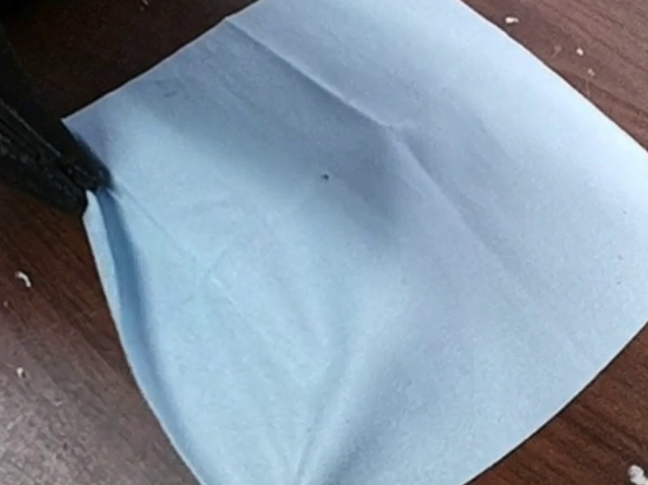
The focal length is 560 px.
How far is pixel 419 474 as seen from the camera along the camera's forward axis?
0.099m

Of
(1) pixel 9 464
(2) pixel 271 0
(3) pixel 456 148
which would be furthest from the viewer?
(2) pixel 271 0

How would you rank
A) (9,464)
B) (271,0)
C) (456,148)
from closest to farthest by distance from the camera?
(9,464) < (456,148) < (271,0)

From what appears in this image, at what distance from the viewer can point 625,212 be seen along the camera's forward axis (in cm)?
11.9

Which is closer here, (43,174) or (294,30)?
(43,174)

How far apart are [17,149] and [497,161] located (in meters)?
0.106

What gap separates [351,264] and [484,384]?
0.121 feet

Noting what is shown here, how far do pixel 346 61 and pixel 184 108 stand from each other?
0.044 meters

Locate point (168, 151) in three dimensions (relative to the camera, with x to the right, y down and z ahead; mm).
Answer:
(-38, -22, 131)

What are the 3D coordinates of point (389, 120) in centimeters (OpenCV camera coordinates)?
(1.6, -3.0, 13.3)

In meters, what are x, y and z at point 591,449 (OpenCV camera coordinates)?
(0.055, 0.041, 0.099)

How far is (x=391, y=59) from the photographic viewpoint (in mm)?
141

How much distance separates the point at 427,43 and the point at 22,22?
13.5cm

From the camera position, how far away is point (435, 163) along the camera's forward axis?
0.415 ft

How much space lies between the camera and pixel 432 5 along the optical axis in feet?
0.493

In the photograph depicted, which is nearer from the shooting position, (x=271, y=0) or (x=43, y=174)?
(x=43, y=174)

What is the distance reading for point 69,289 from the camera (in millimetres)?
119

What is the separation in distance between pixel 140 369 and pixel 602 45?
0.151 m

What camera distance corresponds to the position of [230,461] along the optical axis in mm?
101

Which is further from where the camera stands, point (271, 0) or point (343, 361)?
point (271, 0)

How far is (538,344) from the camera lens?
10.8 cm

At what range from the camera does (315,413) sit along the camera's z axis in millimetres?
104

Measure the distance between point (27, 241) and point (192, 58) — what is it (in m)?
0.067
